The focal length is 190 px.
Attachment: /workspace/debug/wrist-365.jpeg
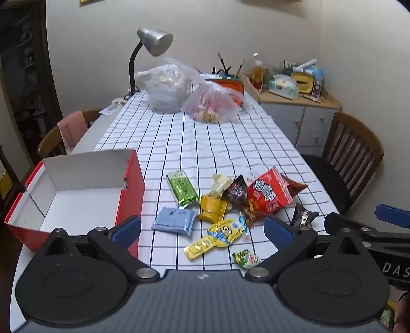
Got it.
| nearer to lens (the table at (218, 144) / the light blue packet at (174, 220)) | The light blue packet. |
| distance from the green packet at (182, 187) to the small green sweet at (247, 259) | 21.4 cm. |
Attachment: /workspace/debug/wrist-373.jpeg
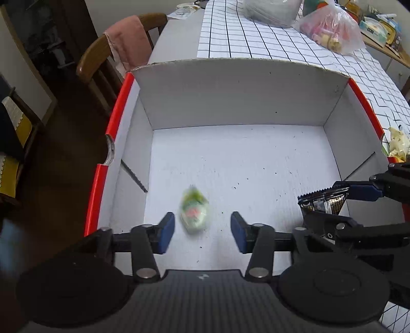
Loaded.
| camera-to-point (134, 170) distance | 19.8 cm. |
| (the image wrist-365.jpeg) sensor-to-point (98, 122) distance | 78.2 cm. |
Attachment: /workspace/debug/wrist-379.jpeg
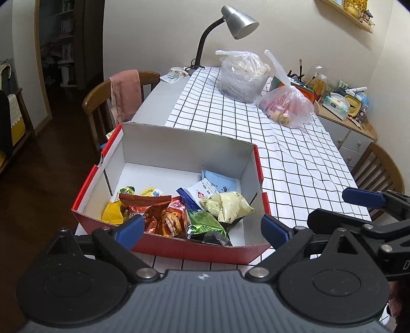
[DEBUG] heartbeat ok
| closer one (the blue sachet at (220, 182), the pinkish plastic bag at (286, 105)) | The blue sachet. |
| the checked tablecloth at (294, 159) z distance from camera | 56.4 cm. |
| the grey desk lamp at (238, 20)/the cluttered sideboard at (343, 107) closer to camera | The grey desk lamp. |
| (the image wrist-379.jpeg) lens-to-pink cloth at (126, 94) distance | 78.0 cm. |
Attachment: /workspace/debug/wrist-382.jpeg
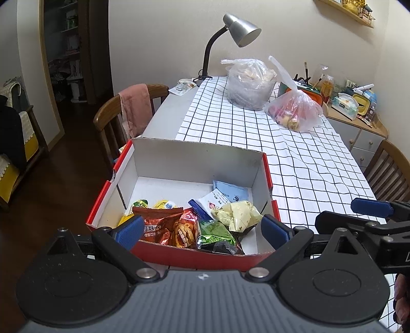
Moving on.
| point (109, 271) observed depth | 5.6 cm. |
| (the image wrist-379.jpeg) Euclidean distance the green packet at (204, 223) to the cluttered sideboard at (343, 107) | 112.2 cm. |
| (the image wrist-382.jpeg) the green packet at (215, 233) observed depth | 23.2 cm. |
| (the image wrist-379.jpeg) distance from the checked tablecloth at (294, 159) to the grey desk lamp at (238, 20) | 63.2 cm. |
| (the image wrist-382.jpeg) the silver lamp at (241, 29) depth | 65.5 cm. |
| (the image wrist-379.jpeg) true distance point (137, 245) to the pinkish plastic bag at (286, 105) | 68.5 cm. |
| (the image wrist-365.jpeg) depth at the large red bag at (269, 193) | 36.1 cm. |
